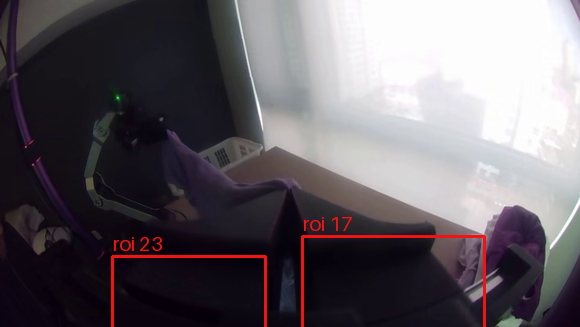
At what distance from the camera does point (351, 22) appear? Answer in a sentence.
It's about 66.9 cm away.

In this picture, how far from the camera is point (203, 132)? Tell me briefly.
Roughly 179.0 cm from the viewpoint.

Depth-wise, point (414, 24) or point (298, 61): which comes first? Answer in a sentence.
Pretty sure it's point (414, 24).

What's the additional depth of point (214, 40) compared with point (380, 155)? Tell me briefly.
By about 77.7 cm.

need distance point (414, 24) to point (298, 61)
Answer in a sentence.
The distance is about 59.9 cm.

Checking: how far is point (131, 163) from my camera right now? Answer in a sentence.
That's 140.3 cm.

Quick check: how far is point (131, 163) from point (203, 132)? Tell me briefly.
Close to 74.7 cm.

